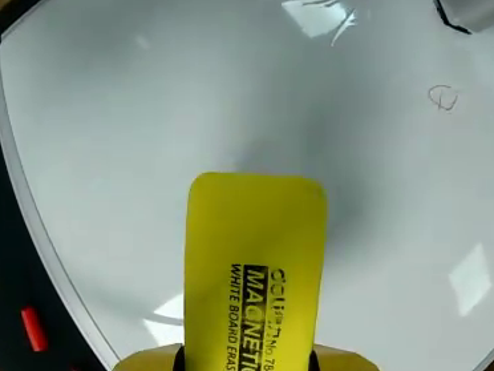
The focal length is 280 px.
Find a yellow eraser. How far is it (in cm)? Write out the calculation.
Position in the image: (255, 226)
Edges: (184, 304), (317, 311)
Size in pixels = √((317 − 184)² + (311 − 304)²) = 133 px
Physical size ≈ 4.4 cm
Distance from the camera = focal length × physical size / size in pixels = 280 × 4.4 / 133 = 9.3 cm
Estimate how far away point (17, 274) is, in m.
0.180
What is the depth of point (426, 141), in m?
0.180
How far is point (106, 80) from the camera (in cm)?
17.4
